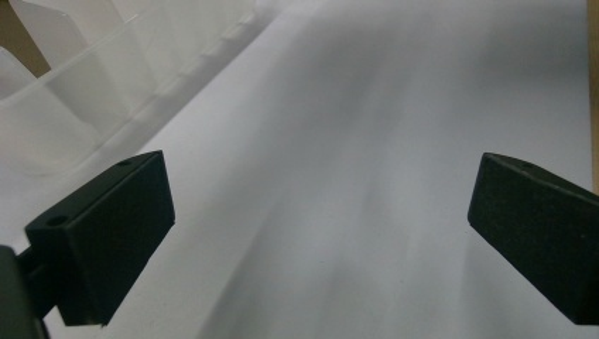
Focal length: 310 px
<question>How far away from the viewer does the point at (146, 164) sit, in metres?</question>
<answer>around 0.080 metres</answer>
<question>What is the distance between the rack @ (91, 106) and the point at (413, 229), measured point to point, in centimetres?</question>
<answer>around 17.2 centimetres</answer>
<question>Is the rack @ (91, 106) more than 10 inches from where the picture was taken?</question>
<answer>no</answer>
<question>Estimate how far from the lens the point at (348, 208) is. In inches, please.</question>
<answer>around 5.8 inches</answer>
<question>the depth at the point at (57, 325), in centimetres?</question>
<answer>around 9.8 centimetres</answer>
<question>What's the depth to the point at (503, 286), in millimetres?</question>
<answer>around 122 millimetres</answer>
